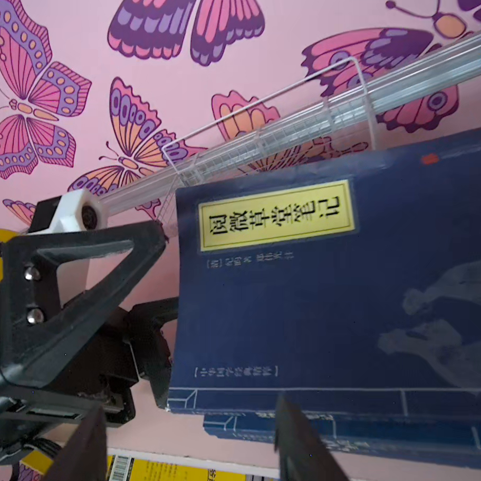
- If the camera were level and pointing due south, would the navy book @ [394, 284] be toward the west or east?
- west
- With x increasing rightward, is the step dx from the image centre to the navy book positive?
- yes
